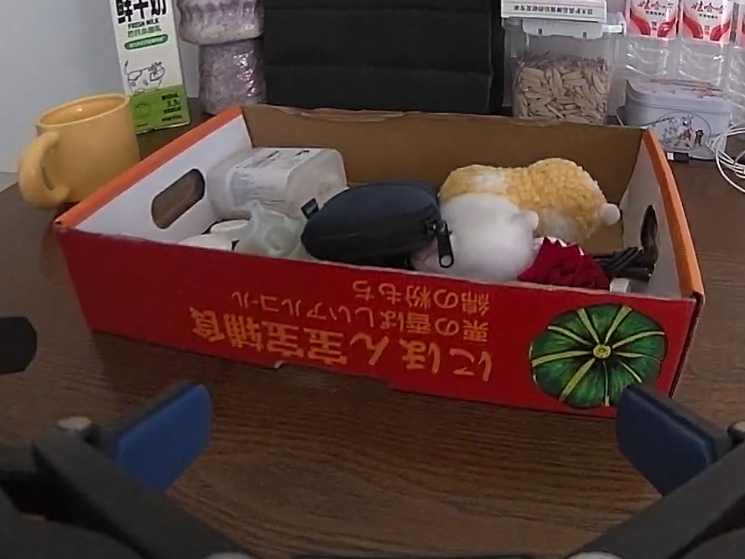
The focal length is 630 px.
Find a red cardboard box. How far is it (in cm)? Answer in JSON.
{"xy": [541, 347], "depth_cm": 25.9}
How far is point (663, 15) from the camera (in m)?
0.59
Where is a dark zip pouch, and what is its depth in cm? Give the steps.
Pixel: (373, 222)
Edges: (305, 224), (445, 224)
Size in pixels = 445 - 305 = 140 px
True size ≈ 7.0 cm
Distance from the camera = focal length * true size / size in pixels = 630 * 7.0 / 140 = 31.5 cm
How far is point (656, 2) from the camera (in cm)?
59.1
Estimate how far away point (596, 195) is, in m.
0.36
